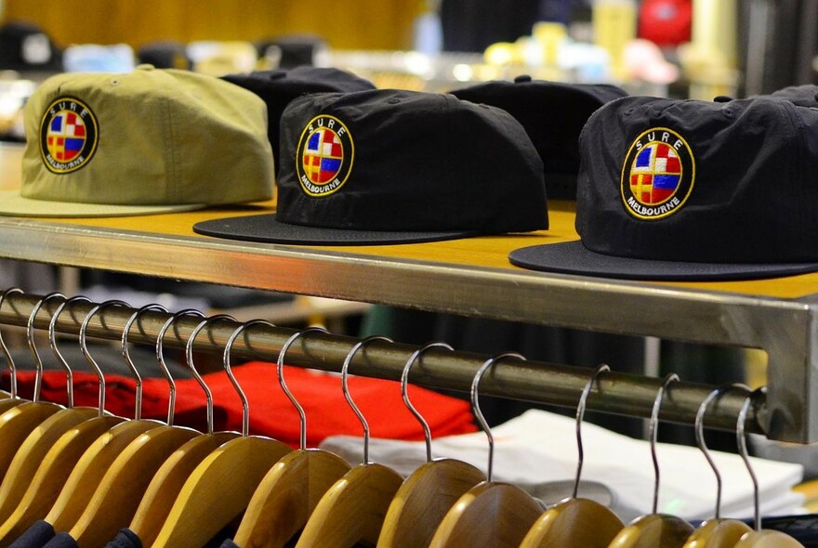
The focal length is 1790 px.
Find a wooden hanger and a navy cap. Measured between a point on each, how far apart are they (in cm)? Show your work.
Wooden hanger: pixel (98, 450), depth ~ 133.9 cm
Navy cap: pixel (397, 173), depth ~ 129.8 cm
Gap in the image plane ~ 30.3 cm
Depth gap = 133.9 - 129.8 = 4.1 cm
Straight-line distance = sqrt(gap in the image plane**2 + depth gap**2) = sqrt(30.3**2 + 4.1**2) = 30.6 cm
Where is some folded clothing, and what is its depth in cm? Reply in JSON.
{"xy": [603, 462], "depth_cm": 161.2}
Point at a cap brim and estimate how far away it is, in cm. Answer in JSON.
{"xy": [310, 233], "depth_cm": 129.0}
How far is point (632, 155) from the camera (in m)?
1.165
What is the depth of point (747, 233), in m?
1.136
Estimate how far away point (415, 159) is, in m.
1.299
